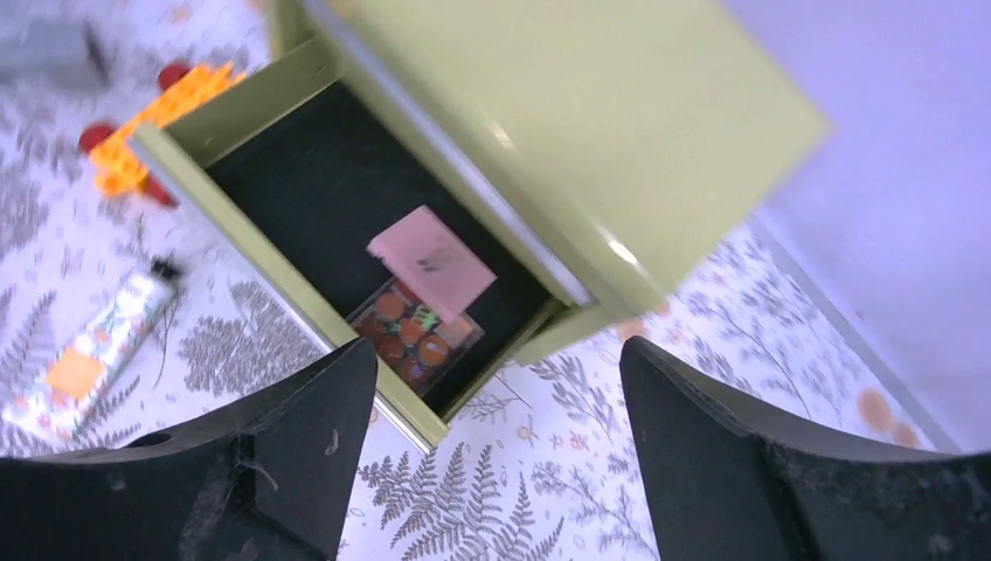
Operator: If you push the brown palette sideways from its right side, as seen from the camera, does it move away from the gripper or toward the gripper?
Robot: Away from the gripper.
Operator: If a reach ended at the brown palette instead of the cream tube, which way must the arm go to fix it, left or right?
Robot: Left.
Operator: Would you need to add to the cream tube's x-coordinate to reach the centre's x?
Robot: Yes.
